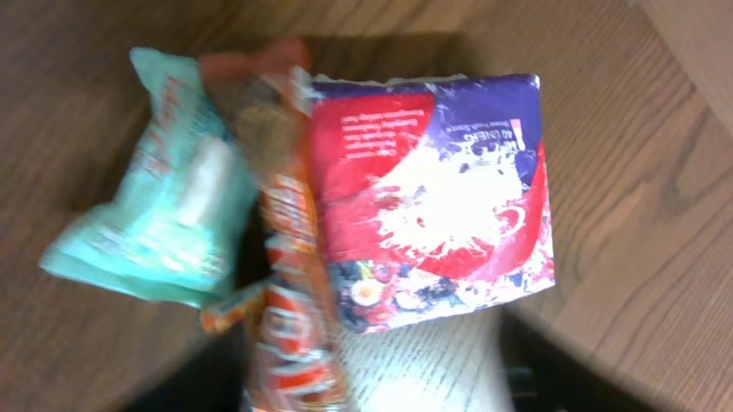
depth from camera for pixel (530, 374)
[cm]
7.4
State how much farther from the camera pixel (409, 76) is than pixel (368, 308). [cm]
5.5
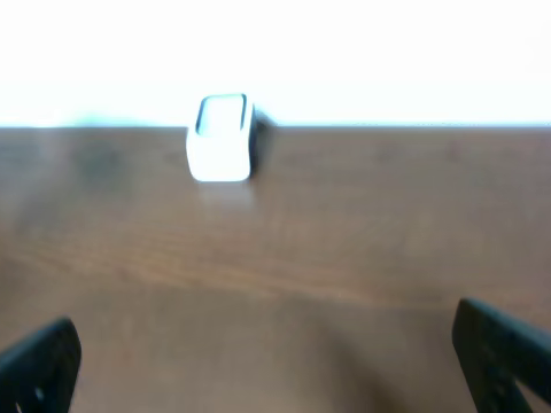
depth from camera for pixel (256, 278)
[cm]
39.8
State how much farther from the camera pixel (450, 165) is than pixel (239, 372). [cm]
19.4
